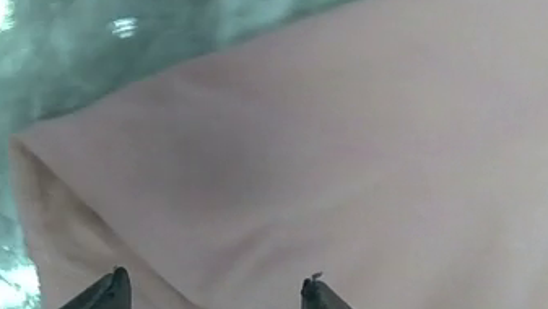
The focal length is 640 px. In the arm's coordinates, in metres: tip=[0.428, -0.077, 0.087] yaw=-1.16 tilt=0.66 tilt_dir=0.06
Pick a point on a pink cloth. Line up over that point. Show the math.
Pink cloth: at (514, 137)
Going straight down, the gripper lands at: (170, 213)
Offset right in the picture ≈ 0.131 m
Offset up in the picture ≈ 0.023 m
Picture right, in the arm's axes = (cos(yaw), sin(yaw)) = (cos(-1.16), sin(-1.16)) = (0.399, -0.917)
Picture up, in the arm's axes = (-sin(yaw), cos(yaw)) = (0.917, 0.399)
Move = offset right × picture right + offset up × picture up = 0.131 × (0.399, -0.917) + 0.023 × (0.917, 0.399) = (0.073, -0.111) m
New position = tip + move = (0.428, -0.077) + (0.073, -0.111) = (0.501, -0.188) m
Distance to move = √(0.073² + (-0.111)²) = 0.133 m
Lined up before moving (within 0.02 m)? 0.133 ≥ 0.02, so no
